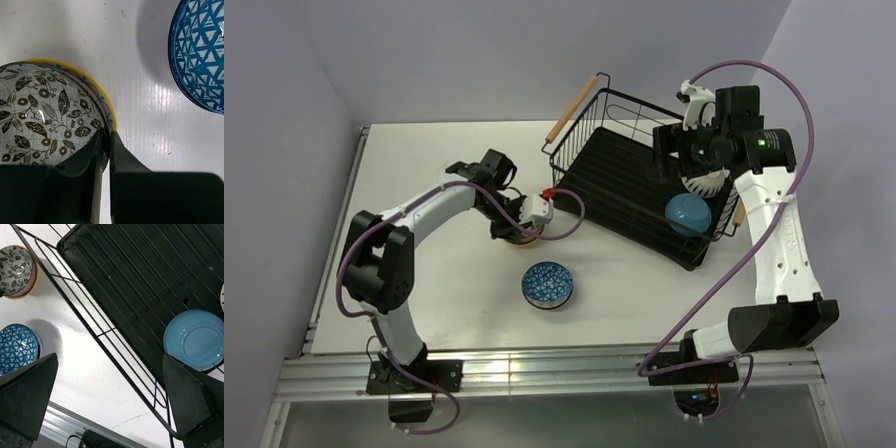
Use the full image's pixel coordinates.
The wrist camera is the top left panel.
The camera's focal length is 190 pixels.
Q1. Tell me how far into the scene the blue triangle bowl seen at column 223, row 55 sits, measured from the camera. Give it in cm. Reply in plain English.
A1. The camera is 17.8 cm from the blue triangle bowl seen at column 223, row 55.

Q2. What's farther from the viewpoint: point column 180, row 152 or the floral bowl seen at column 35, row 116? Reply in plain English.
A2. Point column 180, row 152 is further away.

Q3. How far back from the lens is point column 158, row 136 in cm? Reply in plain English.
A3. Approximately 22.8 cm.

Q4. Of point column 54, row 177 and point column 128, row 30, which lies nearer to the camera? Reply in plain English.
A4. Point column 54, row 177, it seems.

